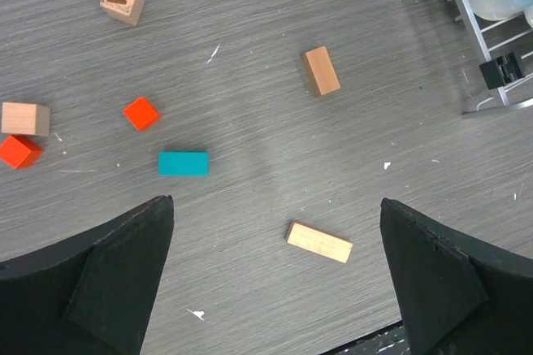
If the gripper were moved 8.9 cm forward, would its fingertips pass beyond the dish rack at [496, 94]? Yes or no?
No
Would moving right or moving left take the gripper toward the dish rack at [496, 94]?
right
